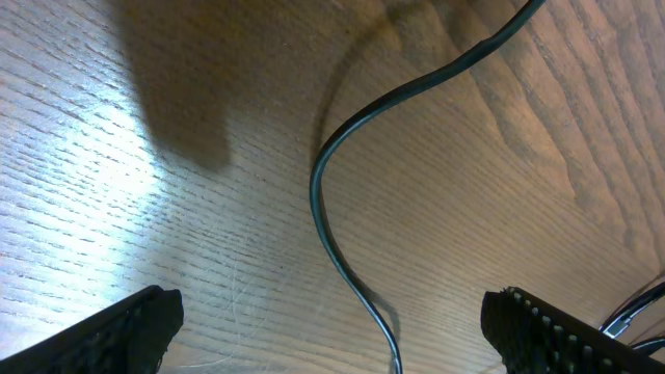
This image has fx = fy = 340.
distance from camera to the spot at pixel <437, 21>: 0.131 m.
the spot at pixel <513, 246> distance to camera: 0.218 m.
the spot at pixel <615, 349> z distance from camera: 0.062 m.
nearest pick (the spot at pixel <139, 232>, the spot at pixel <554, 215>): The spot at pixel <139, 232>.
